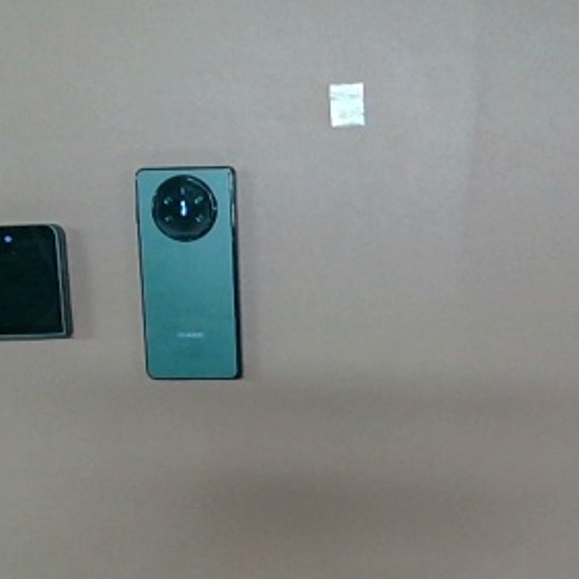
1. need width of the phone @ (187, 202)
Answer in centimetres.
7.2 cm
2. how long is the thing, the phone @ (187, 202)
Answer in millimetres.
156 mm
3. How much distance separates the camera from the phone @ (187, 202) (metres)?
0.576 m
